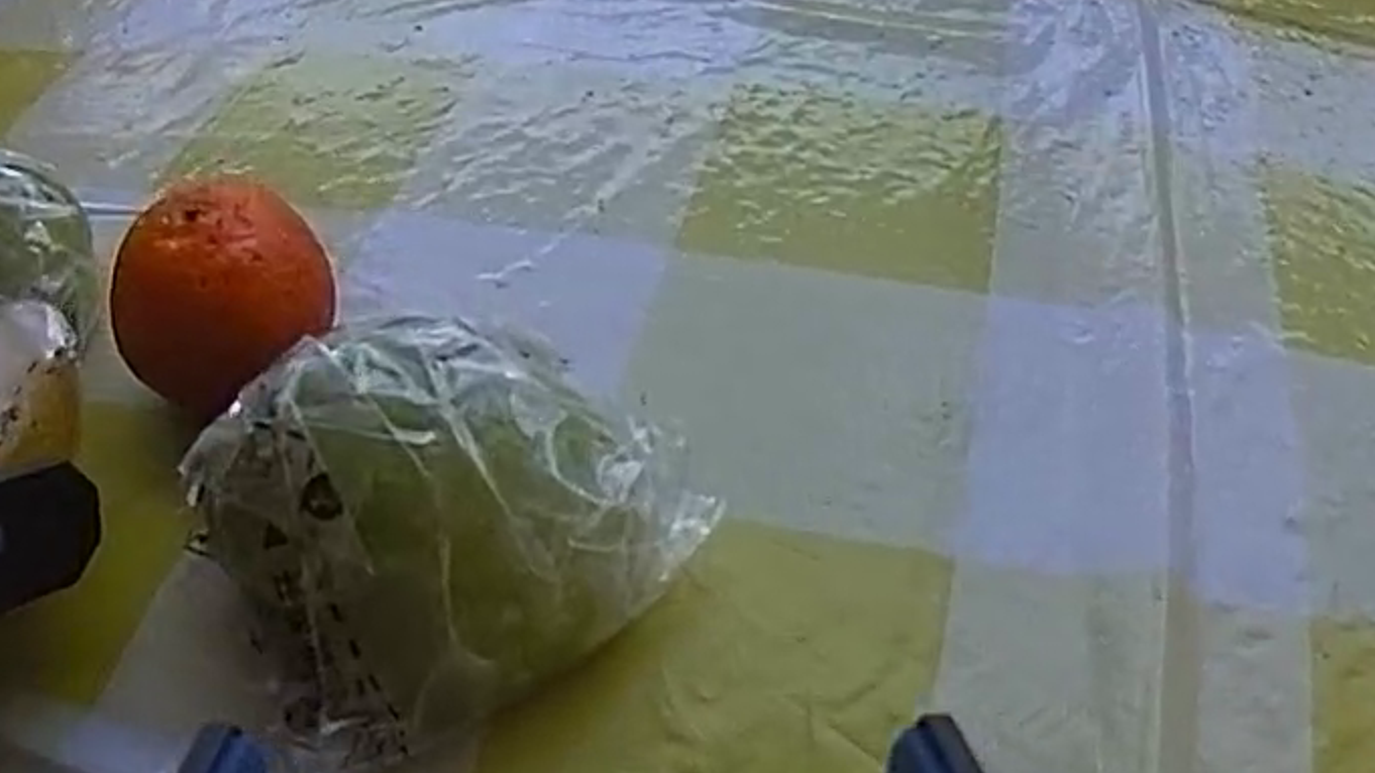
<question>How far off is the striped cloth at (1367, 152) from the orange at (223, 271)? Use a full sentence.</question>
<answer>The striped cloth at (1367, 152) lies at a distance from the orange at (223, 271) of about 23.1 centimeters.</answer>
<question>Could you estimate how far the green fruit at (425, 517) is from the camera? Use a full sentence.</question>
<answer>The distance from the camera to the green fruit at (425, 517) comes out to 14.8 centimeters.</answer>
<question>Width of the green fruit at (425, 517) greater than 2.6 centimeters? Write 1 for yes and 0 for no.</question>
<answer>1</answer>
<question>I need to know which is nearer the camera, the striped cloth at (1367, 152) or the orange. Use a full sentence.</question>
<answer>Weighing the striped cloth at (1367, 152) against the orange for camera distance, the nearer is the orange.</answer>
